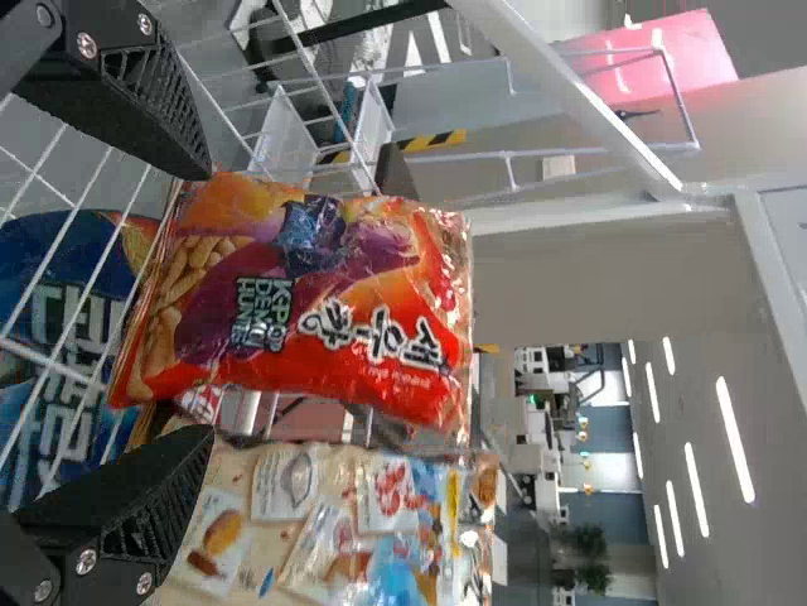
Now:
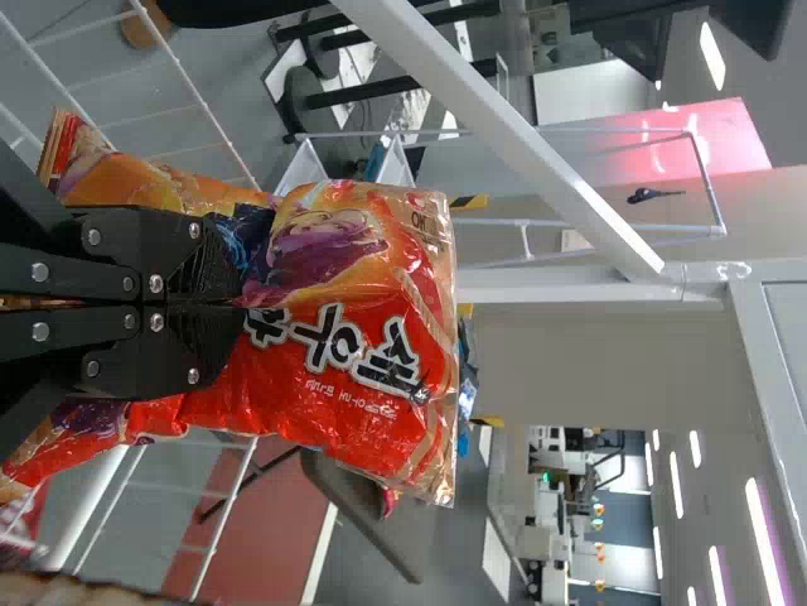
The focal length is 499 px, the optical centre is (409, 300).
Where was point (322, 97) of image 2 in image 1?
[288, 41]
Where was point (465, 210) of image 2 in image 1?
[447, 146]
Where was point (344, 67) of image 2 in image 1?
[305, 5]
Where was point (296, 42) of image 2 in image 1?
out of view
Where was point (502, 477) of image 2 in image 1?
[493, 402]
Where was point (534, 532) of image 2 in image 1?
[525, 449]
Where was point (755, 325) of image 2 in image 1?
[756, 225]
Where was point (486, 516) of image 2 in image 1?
[480, 439]
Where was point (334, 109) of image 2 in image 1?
[301, 52]
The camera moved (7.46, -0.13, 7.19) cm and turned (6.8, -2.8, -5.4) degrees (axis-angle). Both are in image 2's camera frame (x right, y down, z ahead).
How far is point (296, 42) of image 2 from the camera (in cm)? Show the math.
Same point in image 1: out of view, so can't triangulate
Estimated depth ≈ 220.7 cm
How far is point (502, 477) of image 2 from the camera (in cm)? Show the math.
Same point in image 1: (493, 402)
Lens distortion: small
With the camera's turn undone = (493, 402) rotated by (-6.8, 2.8, 5.4) degrees = (508, 476)
Shift in x = 508 − 502 = 6 px, too small to triangulate
Estimated depth ≈ 601.5 cm
